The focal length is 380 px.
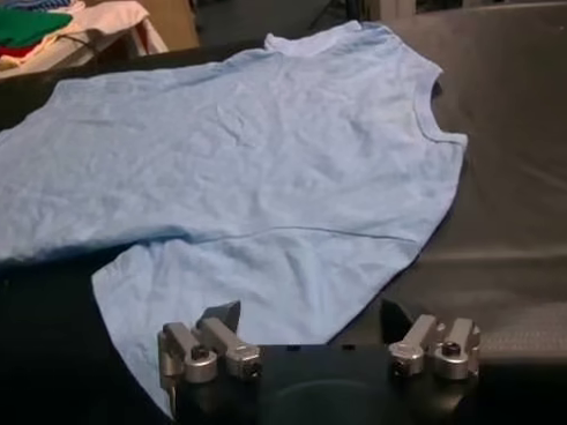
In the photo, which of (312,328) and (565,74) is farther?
(565,74)

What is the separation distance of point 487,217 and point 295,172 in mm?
156

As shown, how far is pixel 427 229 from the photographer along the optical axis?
0.852ft

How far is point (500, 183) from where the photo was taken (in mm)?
284

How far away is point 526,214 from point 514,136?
94 mm

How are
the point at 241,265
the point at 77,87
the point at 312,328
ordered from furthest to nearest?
the point at 77,87 → the point at 241,265 → the point at 312,328

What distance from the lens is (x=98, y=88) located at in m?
0.549

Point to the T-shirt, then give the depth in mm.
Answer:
[247, 174], 342 mm

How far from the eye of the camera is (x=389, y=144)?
1.113 feet

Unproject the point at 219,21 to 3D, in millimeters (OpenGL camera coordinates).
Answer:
(-572, 1729, -3473)

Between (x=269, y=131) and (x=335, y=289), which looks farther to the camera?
(x=269, y=131)

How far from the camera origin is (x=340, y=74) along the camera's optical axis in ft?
1.475

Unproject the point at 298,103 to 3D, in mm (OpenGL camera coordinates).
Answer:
(17, 120, -419)

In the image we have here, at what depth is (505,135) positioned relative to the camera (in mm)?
322

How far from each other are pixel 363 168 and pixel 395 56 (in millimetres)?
217

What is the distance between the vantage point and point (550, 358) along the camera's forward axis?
191 mm

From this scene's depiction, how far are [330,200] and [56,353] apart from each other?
8.61 inches

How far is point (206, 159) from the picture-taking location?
1.219ft
